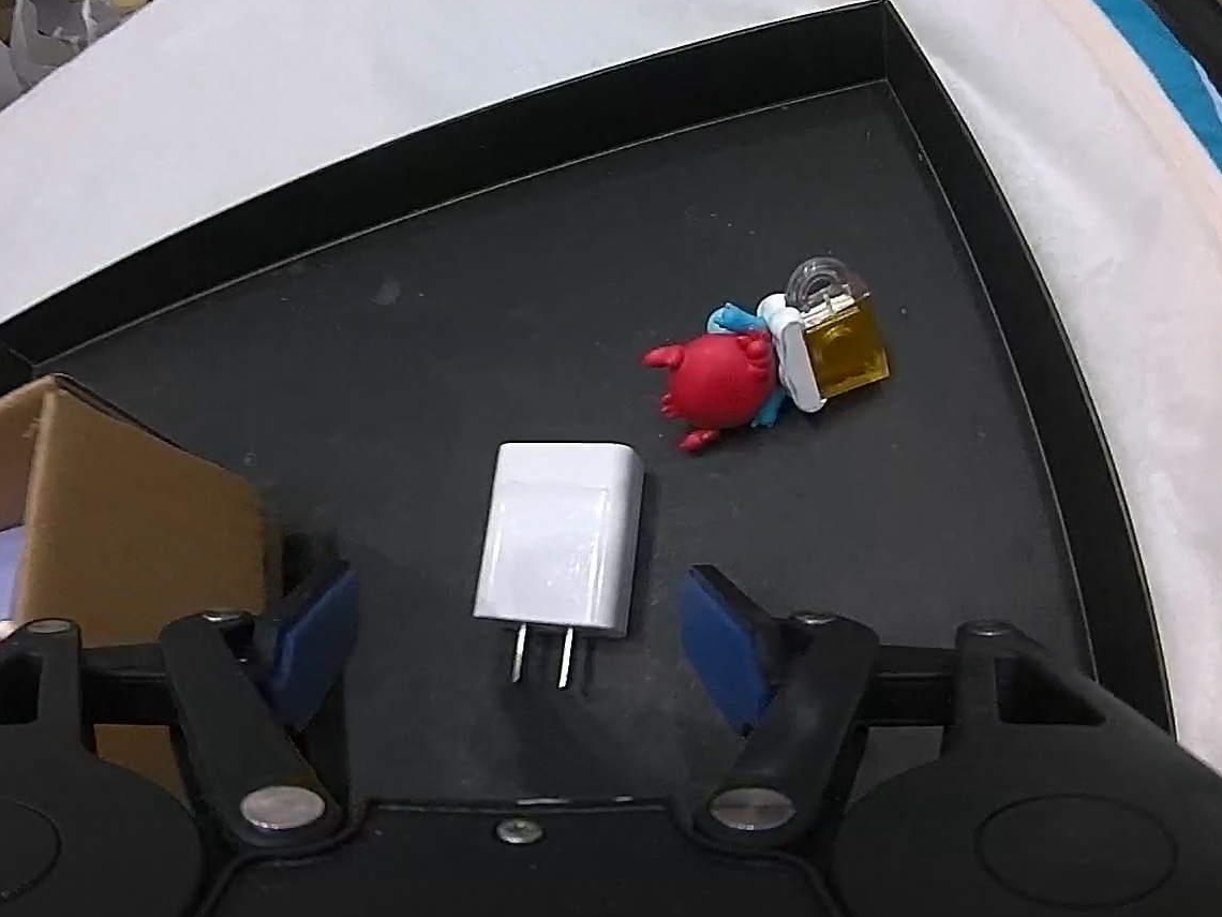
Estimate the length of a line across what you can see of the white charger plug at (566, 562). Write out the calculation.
Actual span ≈ 3.8 cm
Opposite edges: (482, 553), (636, 571)
Span in pixels = √((636 - 482)² + (571 - 553)²) = 155 px
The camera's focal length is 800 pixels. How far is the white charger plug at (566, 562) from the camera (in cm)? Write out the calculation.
Depth = focal length × actual span / span in pixels = 800 × 3.8 / 155 = 19.6 cm
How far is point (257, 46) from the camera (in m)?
0.40
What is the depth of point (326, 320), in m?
0.27
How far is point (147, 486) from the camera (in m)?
0.17
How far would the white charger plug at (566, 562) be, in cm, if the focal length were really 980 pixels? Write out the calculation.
Depth = focal length × actual span / span in pixels = 980 × 3.8 / 155 = 24.0 cm
